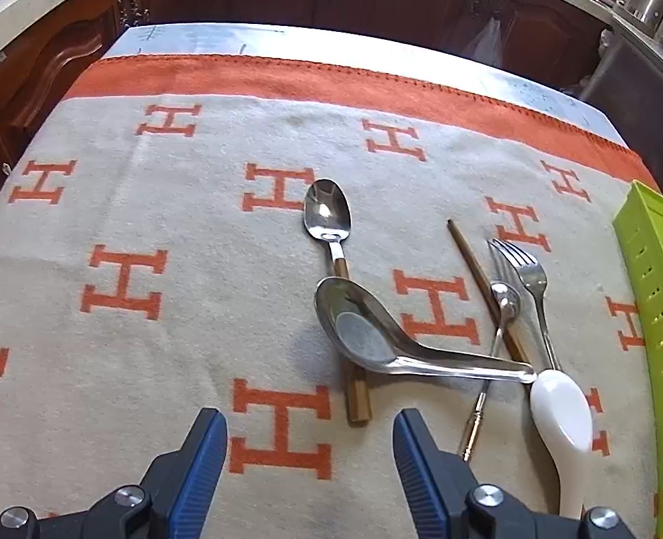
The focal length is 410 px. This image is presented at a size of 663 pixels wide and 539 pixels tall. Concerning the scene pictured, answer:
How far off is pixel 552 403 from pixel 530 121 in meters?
0.318

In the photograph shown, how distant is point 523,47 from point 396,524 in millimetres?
1162

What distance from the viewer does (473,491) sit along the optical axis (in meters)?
0.071

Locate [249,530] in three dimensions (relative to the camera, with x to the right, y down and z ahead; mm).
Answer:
(-34, 109, 144)

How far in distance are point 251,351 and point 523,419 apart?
0.491 feet

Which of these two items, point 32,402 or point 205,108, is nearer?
point 32,402

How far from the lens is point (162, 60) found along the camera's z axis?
332mm

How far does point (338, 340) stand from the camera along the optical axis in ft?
0.578

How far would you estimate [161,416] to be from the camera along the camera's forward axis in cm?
16.5

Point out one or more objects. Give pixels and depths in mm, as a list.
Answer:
- white ceramic spoon (562, 420): 174 mm
- fork (534, 276): 228 mm
- blanket (123, 420): 160 mm
- metal soup spoon (369, 341): 189 mm
- single brown chopstick (482, 287): 237 mm
- wood-handled spoon (332, 261): 223 mm

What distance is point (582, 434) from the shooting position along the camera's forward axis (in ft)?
0.551

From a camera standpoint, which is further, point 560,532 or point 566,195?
point 566,195

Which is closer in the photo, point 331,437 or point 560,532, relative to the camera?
point 560,532

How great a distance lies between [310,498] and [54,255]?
0.195 m

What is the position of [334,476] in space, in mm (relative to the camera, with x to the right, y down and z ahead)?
(2, 91, 164)

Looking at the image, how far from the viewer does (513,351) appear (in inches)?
8.47

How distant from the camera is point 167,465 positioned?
83 mm

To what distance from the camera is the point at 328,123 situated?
30.5 cm
